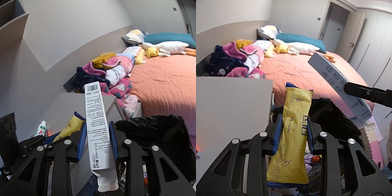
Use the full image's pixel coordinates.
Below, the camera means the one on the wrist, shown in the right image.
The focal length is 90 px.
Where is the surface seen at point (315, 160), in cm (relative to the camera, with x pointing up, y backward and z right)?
(-32.9, -39.4, 11.3)

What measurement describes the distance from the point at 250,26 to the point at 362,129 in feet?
7.633

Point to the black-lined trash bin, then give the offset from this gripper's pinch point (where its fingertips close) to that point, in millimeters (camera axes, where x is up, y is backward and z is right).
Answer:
[336,119], offset (-80, -312, 220)

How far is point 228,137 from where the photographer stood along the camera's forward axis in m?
0.173

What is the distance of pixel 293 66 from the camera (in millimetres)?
1034

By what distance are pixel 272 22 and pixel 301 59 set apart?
6.059ft

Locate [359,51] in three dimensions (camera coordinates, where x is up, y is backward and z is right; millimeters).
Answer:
(1180, -1710, 1662)

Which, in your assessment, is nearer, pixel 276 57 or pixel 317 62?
pixel 317 62

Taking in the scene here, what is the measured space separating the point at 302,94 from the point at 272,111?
263 millimetres

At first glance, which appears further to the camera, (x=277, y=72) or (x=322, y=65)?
(x=277, y=72)

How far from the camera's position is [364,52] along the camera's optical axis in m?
1.533

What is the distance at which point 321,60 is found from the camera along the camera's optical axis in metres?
0.145

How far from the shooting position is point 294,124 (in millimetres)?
102

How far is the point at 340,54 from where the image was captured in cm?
252.1

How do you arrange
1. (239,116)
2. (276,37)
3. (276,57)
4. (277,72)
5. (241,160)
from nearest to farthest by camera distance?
(241,160) < (239,116) < (277,72) < (276,57) < (276,37)

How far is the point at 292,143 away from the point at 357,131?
0.405 m

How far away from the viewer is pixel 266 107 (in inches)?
10.35

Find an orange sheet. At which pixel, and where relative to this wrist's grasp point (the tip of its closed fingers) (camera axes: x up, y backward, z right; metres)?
(301, 69), offset (0.357, -0.896, 0.085)

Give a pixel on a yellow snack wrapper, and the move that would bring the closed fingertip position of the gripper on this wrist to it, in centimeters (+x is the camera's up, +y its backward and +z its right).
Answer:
(293,129), offset (-0.2, 3.4, 0.0)

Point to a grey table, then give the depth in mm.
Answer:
(223,105), 226 mm

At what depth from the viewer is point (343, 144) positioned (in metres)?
0.069
